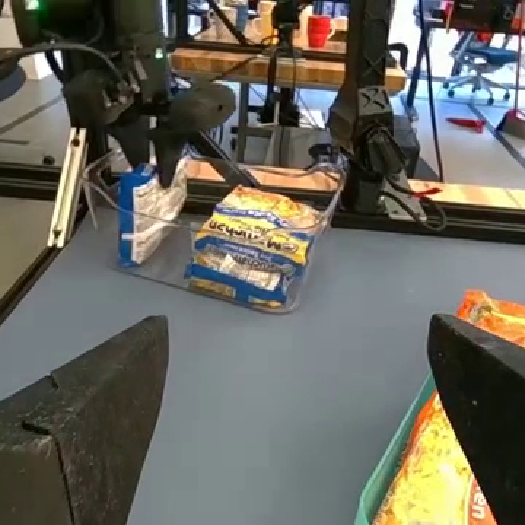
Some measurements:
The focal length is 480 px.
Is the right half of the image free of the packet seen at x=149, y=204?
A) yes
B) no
A) yes
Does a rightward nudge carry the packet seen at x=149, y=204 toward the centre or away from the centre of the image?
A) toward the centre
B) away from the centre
A) toward the centre
